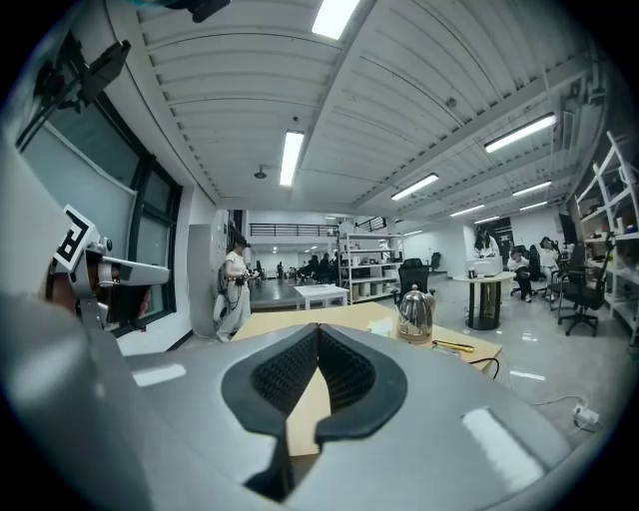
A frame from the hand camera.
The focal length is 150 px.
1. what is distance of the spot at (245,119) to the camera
1366 mm
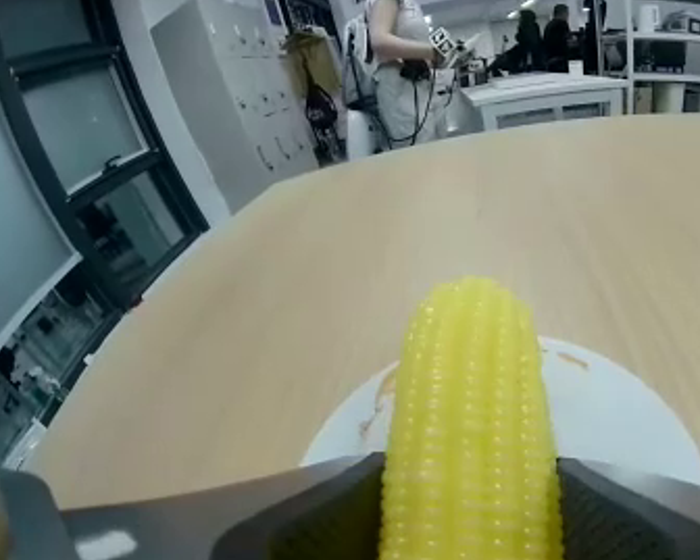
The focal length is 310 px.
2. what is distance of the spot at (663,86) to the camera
1502 mm
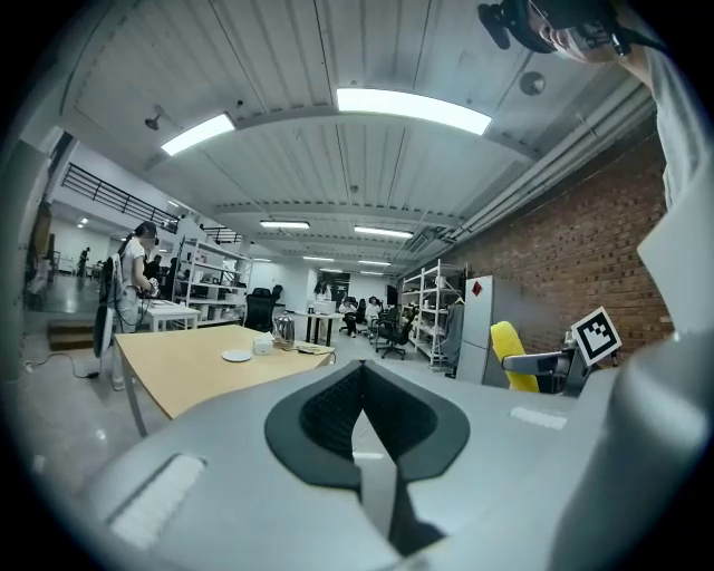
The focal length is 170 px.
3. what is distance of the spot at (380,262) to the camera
5356 mm
